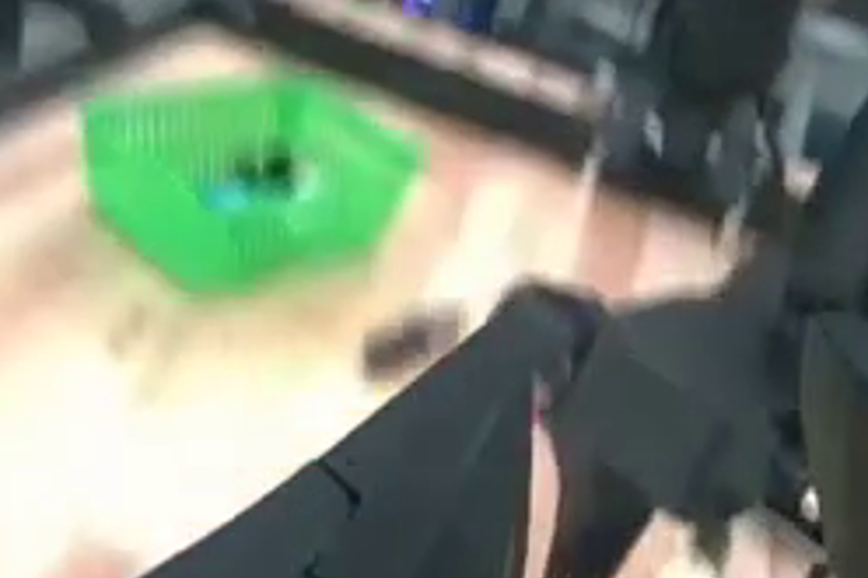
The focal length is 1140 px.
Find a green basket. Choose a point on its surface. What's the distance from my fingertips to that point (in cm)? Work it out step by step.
Where the fingertips would meet: pixel (683, 353), depth ≈ 11.0 cm
Green basket: pixel (225, 232), depth ≈ 52.2 cm
Forward = object depth − fingertip depth = 52.2 − 11.0 = 41.2 cm
Right of the fingertips ≈ -17.2 cm
Down from the fingertips ≈ 1.7 cm
Total distance = √(forward² + right² + down²) = √(41.2² + (-17.2)² + 1.7²) = 44.7 cm
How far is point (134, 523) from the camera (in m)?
0.41
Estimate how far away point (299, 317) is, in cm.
55.4
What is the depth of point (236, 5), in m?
0.85
